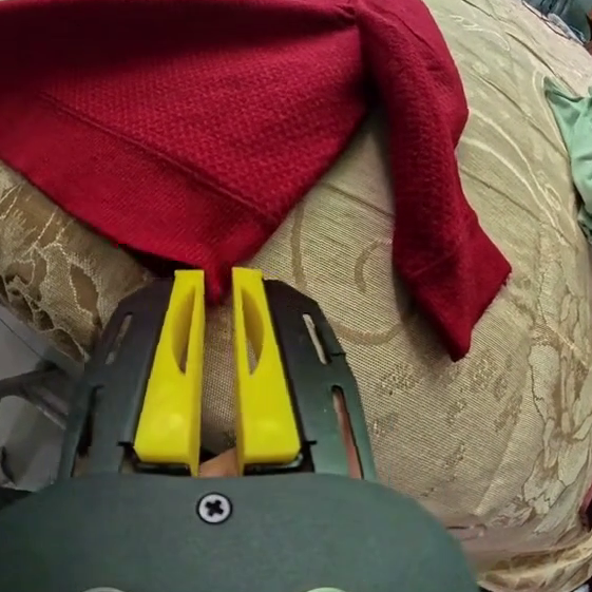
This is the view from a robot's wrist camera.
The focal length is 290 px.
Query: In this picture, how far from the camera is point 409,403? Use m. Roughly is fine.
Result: 0.18 m or so.
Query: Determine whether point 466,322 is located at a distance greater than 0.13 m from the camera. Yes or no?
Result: Yes
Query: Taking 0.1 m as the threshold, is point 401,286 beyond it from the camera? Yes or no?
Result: Yes
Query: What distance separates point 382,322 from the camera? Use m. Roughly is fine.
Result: The depth is 0.19 m.
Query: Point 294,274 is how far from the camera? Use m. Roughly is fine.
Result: Its depth is about 0.19 m.
